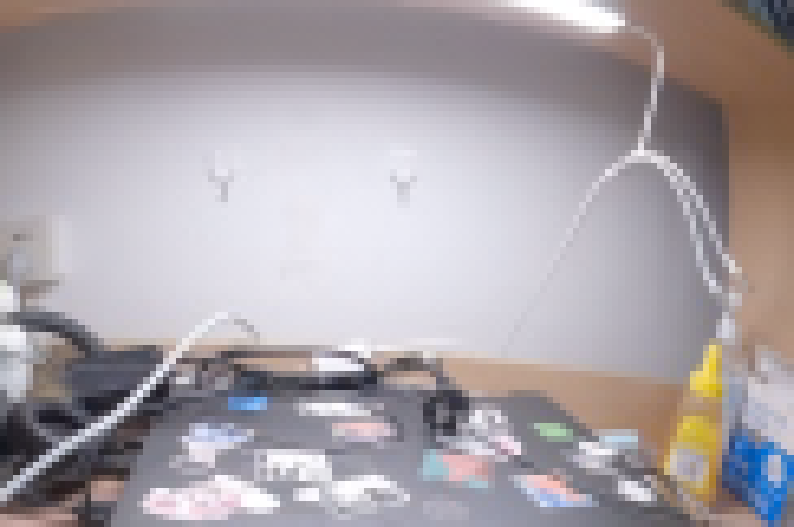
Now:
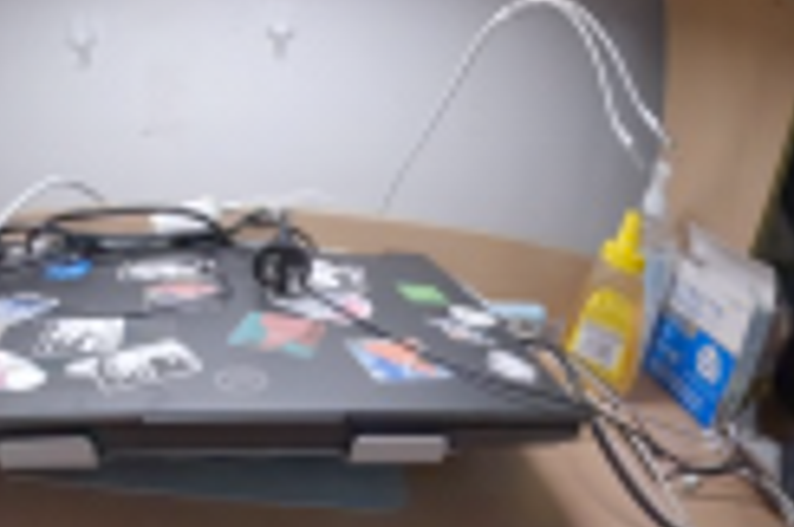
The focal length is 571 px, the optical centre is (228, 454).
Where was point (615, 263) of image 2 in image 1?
[701, 392]
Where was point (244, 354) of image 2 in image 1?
[437, 487]
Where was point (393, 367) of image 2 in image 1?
[553, 497]
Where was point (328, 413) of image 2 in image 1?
out of view
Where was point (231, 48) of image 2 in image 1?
[360, 192]
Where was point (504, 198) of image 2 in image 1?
[595, 332]
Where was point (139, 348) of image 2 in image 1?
[350, 479]
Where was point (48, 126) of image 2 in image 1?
[190, 257]
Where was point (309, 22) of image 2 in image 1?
[428, 168]
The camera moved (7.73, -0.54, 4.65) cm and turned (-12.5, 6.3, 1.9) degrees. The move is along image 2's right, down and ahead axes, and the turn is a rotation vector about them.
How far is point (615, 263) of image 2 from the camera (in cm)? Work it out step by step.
In image 1: (701, 392)
Lens distortion: too large to triangulate
Estimated depth ~ 33.4 cm
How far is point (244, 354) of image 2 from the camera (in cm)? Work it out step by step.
In image 1: (437, 487)
Lens distortion: too large to triangulate
Estimated depth ~ 27.6 cm
